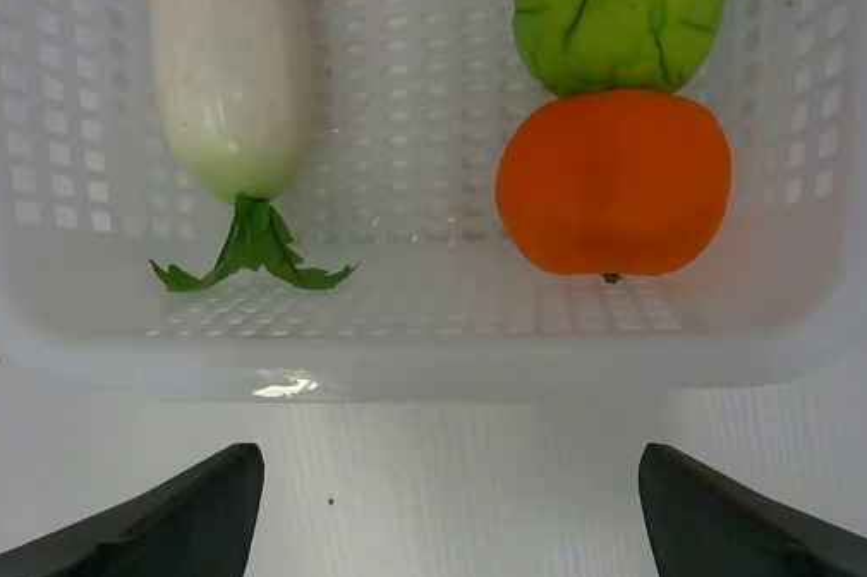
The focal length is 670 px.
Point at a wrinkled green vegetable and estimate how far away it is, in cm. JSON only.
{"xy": [603, 23], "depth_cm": 19.9}
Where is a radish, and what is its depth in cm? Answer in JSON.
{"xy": [229, 14], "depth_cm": 22.2}
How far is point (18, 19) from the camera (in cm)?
20.5
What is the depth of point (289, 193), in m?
0.282
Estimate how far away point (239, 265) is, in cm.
25.3
